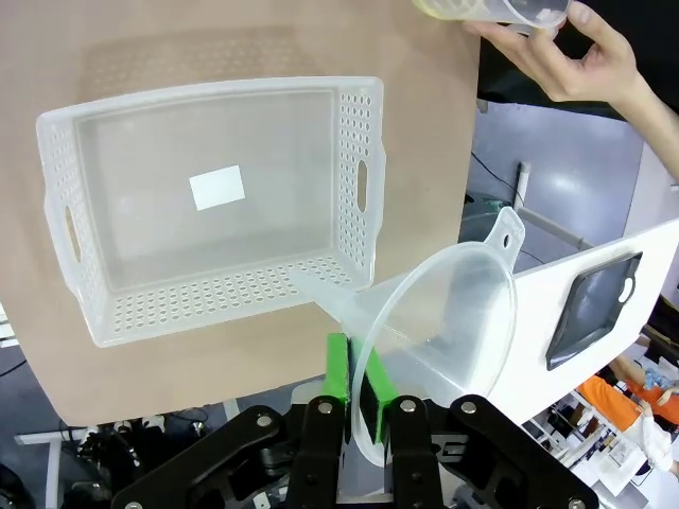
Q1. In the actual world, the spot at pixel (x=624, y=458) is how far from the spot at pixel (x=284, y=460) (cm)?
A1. 371.0 cm

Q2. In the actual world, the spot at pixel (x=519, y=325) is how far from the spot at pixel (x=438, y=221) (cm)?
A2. 36.9 cm

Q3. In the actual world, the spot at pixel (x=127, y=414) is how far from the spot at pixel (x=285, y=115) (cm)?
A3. 42.1 cm

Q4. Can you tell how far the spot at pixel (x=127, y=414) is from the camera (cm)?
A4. 42.7 cm

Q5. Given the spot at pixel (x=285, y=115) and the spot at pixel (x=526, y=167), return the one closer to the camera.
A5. the spot at pixel (x=285, y=115)

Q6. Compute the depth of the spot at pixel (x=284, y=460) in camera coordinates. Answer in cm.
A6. 9.5 cm

